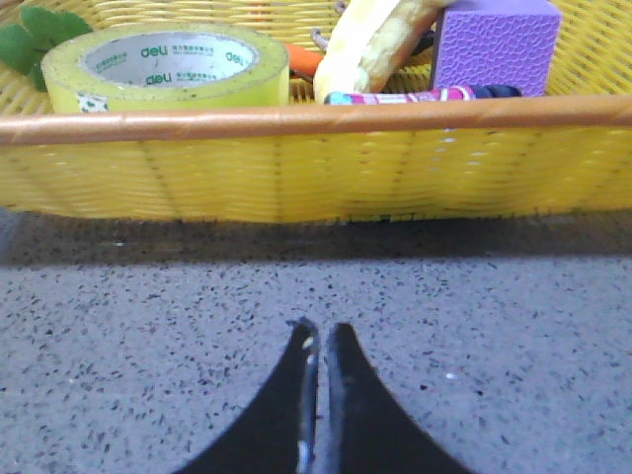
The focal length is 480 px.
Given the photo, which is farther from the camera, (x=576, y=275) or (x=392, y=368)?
(x=576, y=275)

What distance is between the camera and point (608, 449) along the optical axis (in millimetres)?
141

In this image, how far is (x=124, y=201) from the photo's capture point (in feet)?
0.633

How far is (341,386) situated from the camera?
0.084 meters

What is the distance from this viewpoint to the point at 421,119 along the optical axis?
0.150 metres

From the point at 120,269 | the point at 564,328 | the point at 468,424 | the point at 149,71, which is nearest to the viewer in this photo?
the point at 468,424

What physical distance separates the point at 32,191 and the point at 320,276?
114 millimetres

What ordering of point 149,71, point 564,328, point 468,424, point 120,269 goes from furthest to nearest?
point 149,71, point 120,269, point 564,328, point 468,424

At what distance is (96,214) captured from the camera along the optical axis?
203 mm

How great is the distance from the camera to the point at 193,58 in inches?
10.59

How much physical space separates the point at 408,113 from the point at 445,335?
0.079 metres

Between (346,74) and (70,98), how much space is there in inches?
5.69

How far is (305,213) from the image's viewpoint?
203 millimetres

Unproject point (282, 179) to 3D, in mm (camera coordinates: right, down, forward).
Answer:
(-14, -17, 177)

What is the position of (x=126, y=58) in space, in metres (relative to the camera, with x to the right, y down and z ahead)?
(-0.101, -0.088, 0.255)

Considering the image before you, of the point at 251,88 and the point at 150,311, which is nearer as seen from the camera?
the point at 150,311

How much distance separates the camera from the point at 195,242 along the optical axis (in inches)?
8.30

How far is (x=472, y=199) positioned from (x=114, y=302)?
0.146 meters

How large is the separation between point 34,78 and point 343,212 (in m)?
0.199

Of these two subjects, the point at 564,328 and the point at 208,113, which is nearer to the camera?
the point at 208,113

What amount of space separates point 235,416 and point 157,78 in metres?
0.197

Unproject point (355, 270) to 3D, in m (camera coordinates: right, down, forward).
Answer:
(0.014, 0.018, 0.199)

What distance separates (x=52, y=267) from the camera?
0.196 m
